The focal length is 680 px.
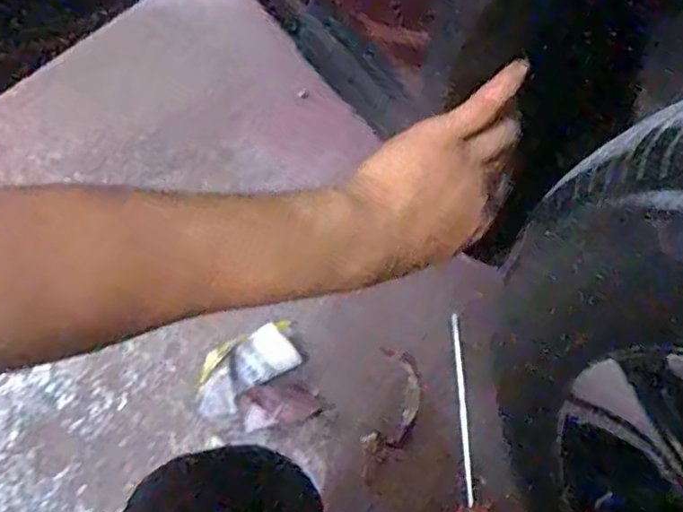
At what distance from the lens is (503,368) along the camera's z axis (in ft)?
1.54

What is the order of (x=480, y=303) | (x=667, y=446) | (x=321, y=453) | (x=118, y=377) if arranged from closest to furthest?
1. (x=667, y=446)
2. (x=480, y=303)
3. (x=321, y=453)
4. (x=118, y=377)

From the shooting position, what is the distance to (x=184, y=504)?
1.620ft

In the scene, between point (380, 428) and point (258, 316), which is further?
point (258, 316)

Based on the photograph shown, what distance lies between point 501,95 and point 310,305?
2.082 feet

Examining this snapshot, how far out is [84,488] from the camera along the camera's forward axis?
0.91 m

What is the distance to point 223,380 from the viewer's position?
936 millimetres

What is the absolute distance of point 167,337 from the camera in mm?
1029

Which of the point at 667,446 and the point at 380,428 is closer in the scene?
the point at 667,446

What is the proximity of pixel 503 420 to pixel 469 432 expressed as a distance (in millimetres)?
26

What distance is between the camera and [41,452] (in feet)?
3.11

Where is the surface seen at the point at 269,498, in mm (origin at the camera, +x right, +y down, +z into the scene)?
(-49, 177, 502)

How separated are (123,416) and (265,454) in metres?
0.51

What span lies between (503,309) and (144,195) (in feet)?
0.81

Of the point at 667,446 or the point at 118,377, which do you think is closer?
the point at 667,446

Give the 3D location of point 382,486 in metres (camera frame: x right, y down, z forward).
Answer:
(0.055, 0.295, 0.852)

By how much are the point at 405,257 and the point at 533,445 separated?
169 millimetres

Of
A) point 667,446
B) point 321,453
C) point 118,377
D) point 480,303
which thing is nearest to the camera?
point 667,446

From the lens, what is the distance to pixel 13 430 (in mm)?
968

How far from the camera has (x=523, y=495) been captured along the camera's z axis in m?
0.45

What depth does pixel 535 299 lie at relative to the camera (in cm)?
46.5

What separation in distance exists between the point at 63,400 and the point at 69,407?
0.047 ft

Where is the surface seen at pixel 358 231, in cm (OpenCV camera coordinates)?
(1.2, -1.2, 38.2)
